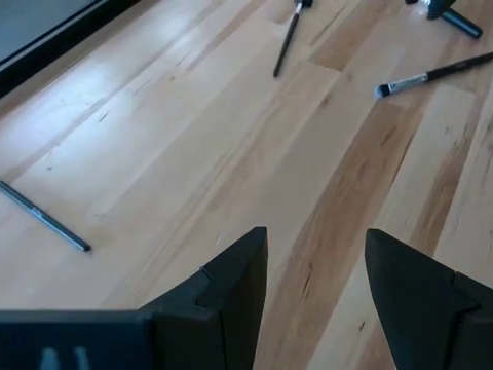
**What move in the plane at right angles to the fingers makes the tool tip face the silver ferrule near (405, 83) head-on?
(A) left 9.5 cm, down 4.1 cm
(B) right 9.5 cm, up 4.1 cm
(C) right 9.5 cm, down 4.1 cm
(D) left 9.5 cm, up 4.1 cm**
B

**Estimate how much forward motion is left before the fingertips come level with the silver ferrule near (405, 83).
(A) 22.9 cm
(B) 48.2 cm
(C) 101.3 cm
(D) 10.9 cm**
A

